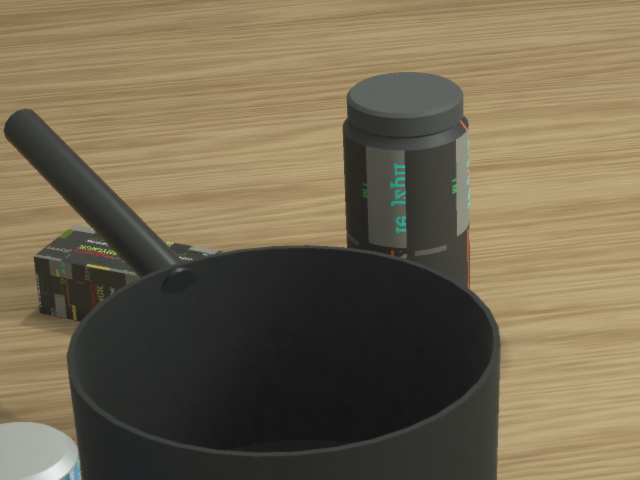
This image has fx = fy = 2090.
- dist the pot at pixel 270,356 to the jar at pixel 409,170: 14.3 centimetres.
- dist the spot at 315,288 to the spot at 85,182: 13.7 centimetres.
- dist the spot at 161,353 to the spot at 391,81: 23.2 centimetres.
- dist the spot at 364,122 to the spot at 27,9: 65.2 centimetres.
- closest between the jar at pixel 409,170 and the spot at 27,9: The jar at pixel 409,170.
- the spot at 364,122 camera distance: 115.2 centimetres.
